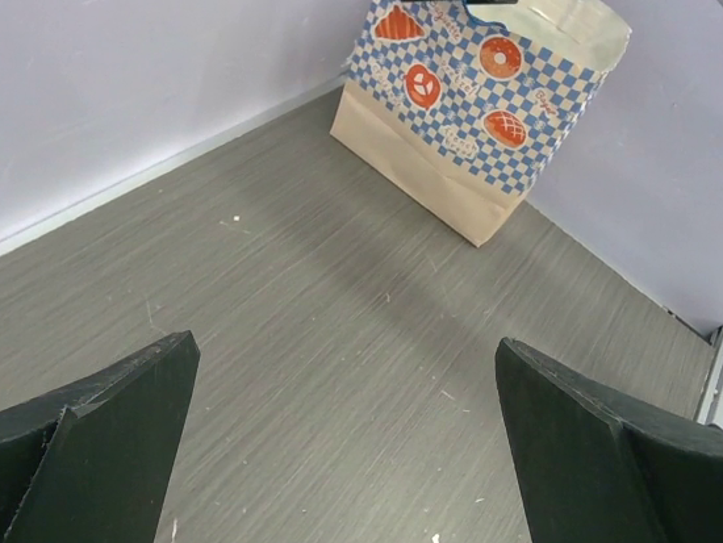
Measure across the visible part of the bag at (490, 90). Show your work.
True span ≈ 27.2 cm
Endpoints: (371, 8), (561, 139)
Span in the image = √((561 − 371)² + (139 − 8)²) = 231 px
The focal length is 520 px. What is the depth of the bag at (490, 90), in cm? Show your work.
Distance from the camera = focal length × true span ÷ span in the image = 520 × 27.2 ÷ 231 = 61.2 cm
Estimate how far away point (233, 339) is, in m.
0.547
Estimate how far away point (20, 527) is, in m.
0.071
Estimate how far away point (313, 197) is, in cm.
69.3
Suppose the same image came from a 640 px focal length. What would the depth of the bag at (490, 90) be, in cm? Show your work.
Distance from the camera = focal length × true span ÷ span in the image = 640 × 27.2 ÷ 231 = 75.4 cm
